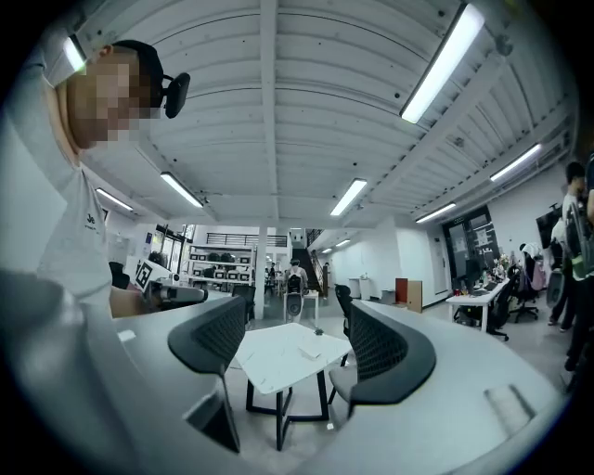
The distance between the camera and the spot at (287, 105) comes out to 4 feet.
Of the spot at (406, 198) and the spot at (205, 171), the more distant from the viewpoint is the spot at (406, 198).
The actual distance between the spot at (205, 171) and the spot at (287, 105) is close to 6 feet.
The camera depth at the spot at (332, 158) is 7 feet.
Seen from the camera, the spot at (209, 170) lies at a depth of 7 feet.
Behind the spot at (334, 178), at a greater camera distance, sits the spot at (327, 248), by 11 feet.
